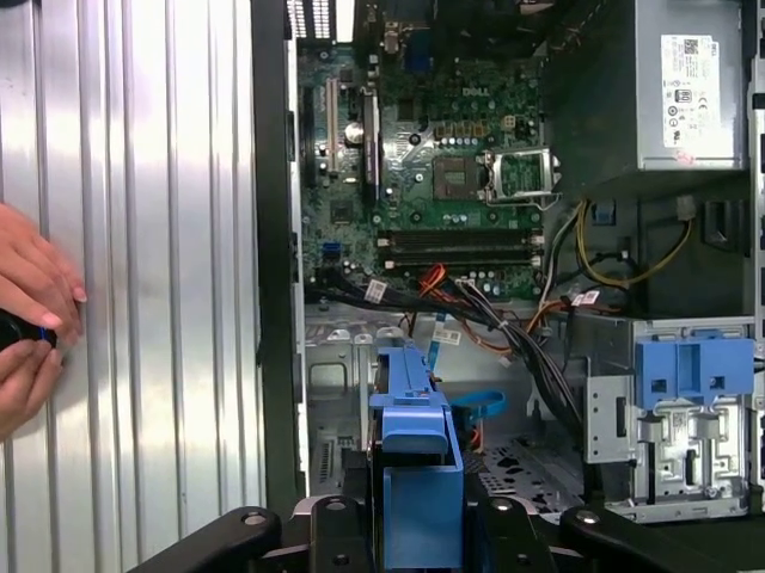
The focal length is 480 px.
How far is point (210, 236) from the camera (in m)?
0.459
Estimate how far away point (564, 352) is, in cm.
39.6
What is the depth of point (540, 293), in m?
0.466
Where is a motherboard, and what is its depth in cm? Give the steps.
Location: (426, 160)
Edge pixels: (414, 279), (429, 65)
Span in pixels = √((429 − 414)² + (279 − 65)²) = 215 px
Actual span ≈ 20.6 cm
Distance from the camera = focal length × actual span / span in pixels = 480 × 20.6 / 215 = 46.0 cm
